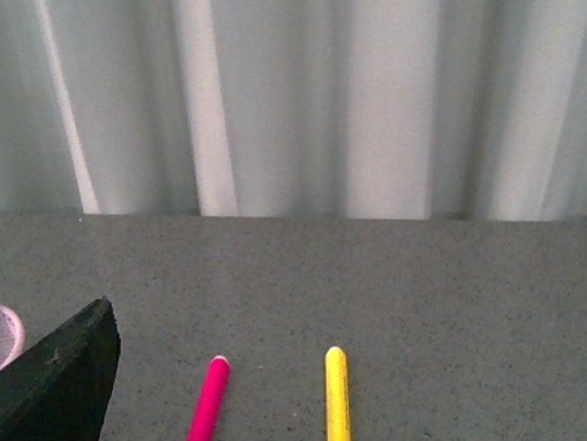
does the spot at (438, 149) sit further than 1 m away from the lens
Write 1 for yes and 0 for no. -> 0
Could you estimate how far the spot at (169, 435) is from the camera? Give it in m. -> Approx. 0.418 m.
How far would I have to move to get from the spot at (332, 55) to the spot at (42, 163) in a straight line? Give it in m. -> Approx. 0.362 m.
